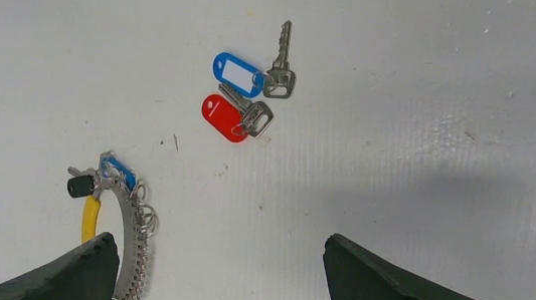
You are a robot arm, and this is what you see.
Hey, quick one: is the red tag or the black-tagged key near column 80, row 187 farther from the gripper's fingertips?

The black-tagged key.

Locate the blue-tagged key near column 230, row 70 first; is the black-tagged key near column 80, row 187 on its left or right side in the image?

Left.

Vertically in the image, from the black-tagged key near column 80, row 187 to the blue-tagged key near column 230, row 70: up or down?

Up.

